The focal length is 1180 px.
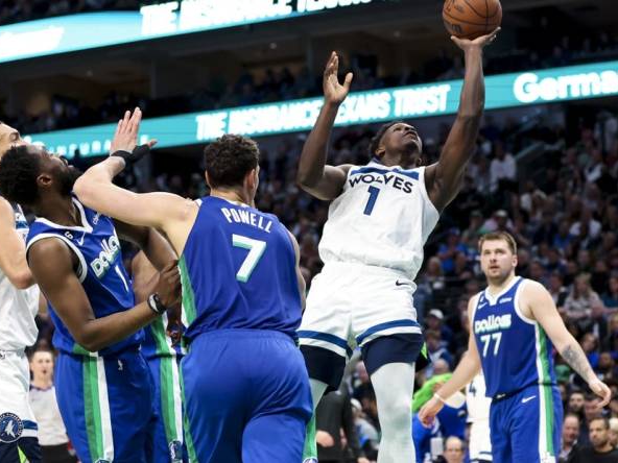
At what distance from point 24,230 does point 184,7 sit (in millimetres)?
19419

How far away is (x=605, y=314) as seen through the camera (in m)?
14.8

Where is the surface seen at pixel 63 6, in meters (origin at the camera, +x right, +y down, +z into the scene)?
(-5.59, -5.12, 26.75)

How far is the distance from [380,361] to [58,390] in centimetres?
173

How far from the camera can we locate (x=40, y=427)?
11790 mm

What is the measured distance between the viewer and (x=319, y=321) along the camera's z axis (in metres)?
6.24

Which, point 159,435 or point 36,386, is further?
point 36,386

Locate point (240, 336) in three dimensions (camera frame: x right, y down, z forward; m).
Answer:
(-0.28, 0.43, 4.79)

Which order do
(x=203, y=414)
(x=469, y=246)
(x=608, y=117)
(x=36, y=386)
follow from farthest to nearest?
1. (x=608, y=117)
2. (x=469, y=246)
3. (x=36, y=386)
4. (x=203, y=414)

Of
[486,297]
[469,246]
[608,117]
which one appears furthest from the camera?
[608,117]

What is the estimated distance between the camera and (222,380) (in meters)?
4.72

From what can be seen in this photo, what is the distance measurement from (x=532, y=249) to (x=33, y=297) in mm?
12927

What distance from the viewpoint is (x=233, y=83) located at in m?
30.5

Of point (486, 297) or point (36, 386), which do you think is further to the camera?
point (36, 386)

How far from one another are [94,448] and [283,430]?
0.94 m

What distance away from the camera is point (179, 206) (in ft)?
16.1

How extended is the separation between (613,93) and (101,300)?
1746 cm

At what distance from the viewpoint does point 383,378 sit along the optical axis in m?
6.09

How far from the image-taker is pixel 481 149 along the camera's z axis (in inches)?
892

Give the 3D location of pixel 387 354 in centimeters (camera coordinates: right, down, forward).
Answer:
(41, 64, 615)

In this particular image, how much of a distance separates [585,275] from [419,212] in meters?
9.70

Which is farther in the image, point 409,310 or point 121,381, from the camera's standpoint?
point 409,310

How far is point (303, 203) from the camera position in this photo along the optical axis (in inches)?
893
